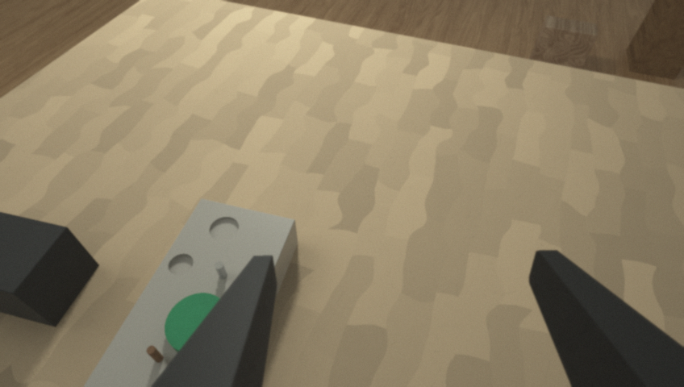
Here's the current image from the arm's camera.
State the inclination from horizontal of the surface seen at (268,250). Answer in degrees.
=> 0
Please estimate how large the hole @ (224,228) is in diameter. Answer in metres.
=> 0.026
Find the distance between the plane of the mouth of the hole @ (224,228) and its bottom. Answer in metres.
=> 0.004
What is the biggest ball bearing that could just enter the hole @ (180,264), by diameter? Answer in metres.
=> 0.021
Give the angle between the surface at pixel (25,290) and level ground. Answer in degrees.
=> 90
